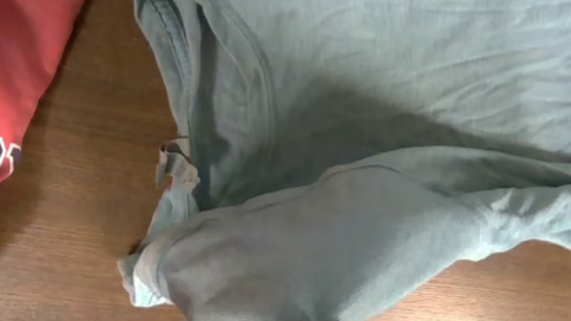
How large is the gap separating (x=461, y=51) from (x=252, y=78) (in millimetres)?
147

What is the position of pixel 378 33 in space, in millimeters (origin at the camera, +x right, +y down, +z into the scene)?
(62, -83, 298)

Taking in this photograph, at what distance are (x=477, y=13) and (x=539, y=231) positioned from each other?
171 mm

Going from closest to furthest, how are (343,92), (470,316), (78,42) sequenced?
(78,42) → (343,92) → (470,316)

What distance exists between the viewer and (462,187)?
31.3 cm

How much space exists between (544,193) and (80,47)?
1.069ft

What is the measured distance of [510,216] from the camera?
0.32 meters

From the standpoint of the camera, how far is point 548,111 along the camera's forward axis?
327 millimetres

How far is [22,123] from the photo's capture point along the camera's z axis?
10.20 inches

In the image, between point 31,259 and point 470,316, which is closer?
point 31,259

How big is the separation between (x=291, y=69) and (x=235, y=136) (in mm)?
55

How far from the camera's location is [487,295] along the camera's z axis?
339 mm

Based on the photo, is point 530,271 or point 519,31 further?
point 530,271

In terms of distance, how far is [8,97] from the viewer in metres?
0.25

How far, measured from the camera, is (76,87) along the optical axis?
0.28 metres

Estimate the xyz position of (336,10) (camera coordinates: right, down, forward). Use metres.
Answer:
(0.033, -0.096, 0.291)

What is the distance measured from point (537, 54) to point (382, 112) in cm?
12.8

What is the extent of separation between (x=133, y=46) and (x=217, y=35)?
49 millimetres

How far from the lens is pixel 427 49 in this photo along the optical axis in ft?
1.00

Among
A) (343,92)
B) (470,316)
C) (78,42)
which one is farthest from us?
(470,316)

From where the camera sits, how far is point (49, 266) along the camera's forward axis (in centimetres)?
28.4

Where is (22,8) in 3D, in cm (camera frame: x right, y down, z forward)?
(-13.4, -7.7, 24.8)

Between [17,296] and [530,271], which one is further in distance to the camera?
[530,271]
